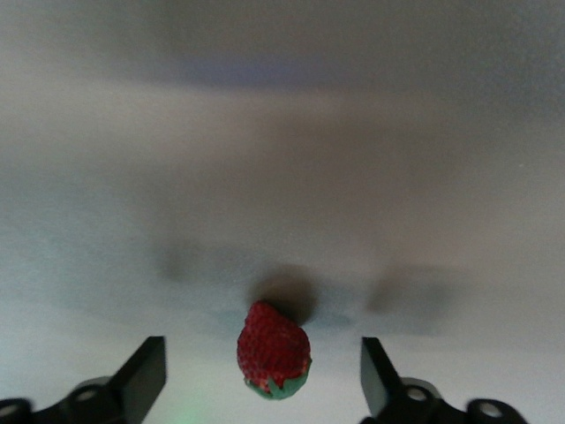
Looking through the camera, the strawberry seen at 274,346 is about 13.4 cm away.
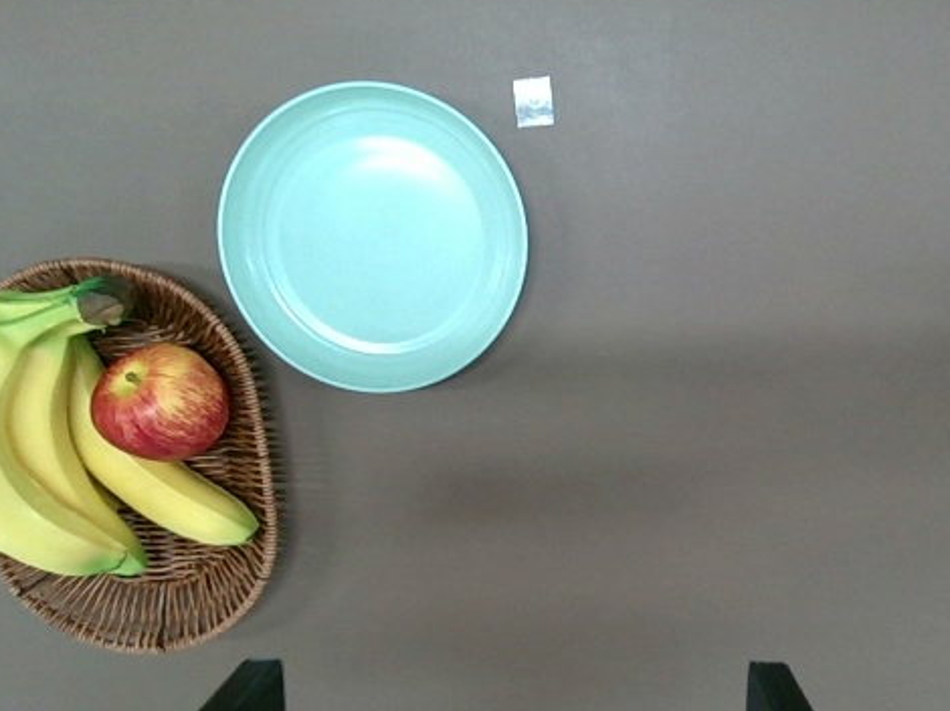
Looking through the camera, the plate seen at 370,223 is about 51.8 cm away.
